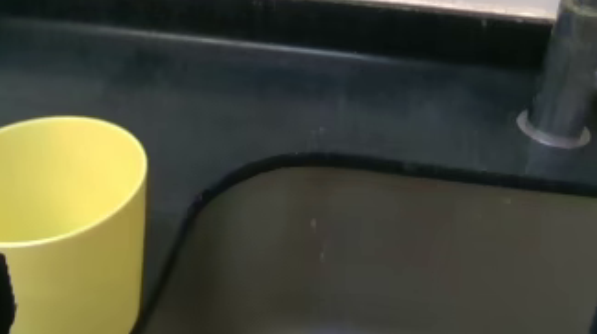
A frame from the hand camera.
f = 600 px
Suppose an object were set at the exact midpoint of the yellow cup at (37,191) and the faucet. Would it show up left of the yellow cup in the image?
no
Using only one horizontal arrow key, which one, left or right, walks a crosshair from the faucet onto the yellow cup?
left
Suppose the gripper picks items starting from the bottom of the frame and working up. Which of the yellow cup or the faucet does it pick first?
the yellow cup
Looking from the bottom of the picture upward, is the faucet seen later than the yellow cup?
yes
